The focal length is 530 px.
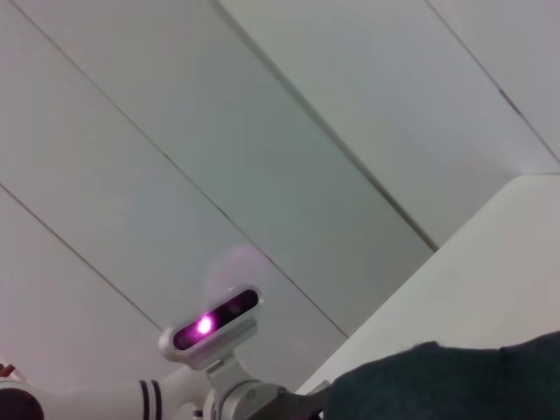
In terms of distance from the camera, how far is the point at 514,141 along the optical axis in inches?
28.84

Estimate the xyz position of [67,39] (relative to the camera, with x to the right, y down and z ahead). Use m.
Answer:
(-0.568, -0.450, 1.393)

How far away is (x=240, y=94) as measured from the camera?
4.753 feet

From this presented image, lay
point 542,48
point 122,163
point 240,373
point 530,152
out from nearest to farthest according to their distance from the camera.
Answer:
point 240,373 → point 542,48 → point 530,152 → point 122,163

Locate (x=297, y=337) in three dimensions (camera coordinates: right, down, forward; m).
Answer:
(0.036, 0.371, 1.576)

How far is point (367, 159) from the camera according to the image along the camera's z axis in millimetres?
1359

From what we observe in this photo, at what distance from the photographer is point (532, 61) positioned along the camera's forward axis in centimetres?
58.0

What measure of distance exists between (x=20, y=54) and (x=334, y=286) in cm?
105.8

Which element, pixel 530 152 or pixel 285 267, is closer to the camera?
pixel 530 152

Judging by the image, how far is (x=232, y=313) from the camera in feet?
1.480

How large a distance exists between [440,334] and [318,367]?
100.8 centimetres

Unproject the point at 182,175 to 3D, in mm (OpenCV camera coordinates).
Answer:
(-288, -103, 1474)

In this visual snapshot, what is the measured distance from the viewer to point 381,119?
1.052 m

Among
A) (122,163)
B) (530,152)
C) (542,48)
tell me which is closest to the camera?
(542,48)

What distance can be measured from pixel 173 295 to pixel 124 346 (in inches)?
8.06

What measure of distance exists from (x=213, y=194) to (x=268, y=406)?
3.637 feet

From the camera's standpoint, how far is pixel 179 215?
1490mm

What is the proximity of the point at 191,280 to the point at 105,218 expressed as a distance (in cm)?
29.4

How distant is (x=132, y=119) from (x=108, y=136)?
80 millimetres

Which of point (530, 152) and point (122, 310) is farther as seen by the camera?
point (122, 310)

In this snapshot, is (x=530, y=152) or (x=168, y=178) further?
(x=168, y=178)

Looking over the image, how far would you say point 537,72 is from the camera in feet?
1.923

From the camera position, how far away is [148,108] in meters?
1.437
